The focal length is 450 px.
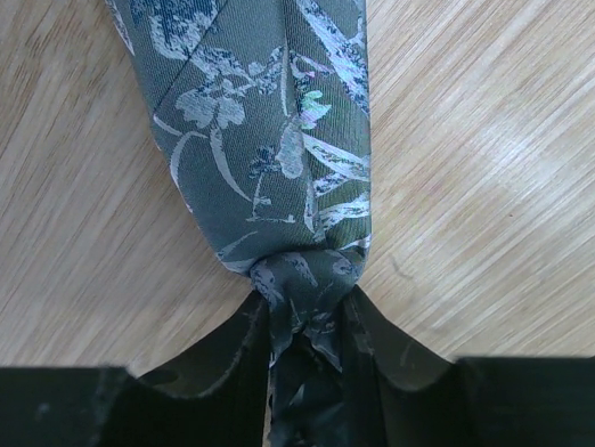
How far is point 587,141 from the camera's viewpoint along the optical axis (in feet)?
0.448

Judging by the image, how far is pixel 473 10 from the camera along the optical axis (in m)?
0.102

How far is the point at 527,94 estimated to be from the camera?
0.396ft

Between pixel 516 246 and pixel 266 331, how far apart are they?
11.7 cm

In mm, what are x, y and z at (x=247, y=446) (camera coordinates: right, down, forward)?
(-7, 30, 61)

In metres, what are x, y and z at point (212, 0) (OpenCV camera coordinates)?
(-0.015, -0.039, 0.079)

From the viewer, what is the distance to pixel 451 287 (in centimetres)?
17.5

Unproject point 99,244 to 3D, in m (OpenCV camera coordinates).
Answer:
(-0.056, 0.006, 0.128)

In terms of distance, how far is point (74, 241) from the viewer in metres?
0.126

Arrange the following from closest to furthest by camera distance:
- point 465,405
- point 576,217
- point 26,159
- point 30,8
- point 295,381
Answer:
1. point 465,405
2. point 30,8
3. point 26,159
4. point 295,381
5. point 576,217

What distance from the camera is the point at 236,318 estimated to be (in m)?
0.099

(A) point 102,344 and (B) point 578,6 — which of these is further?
(A) point 102,344

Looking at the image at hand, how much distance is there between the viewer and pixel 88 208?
120mm

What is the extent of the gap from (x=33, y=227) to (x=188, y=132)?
5.6 centimetres

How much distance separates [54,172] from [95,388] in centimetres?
9.3

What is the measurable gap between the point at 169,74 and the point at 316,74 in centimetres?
3.0

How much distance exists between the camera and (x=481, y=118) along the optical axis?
0.404ft

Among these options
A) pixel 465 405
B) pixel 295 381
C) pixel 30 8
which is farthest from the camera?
pixel 295 381

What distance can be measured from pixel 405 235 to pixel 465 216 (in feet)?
0.071

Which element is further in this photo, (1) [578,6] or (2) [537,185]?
(2) [537,185]

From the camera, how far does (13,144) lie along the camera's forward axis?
10.4cm

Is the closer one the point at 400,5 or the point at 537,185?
the point at 400,5

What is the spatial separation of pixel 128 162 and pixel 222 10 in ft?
0.161
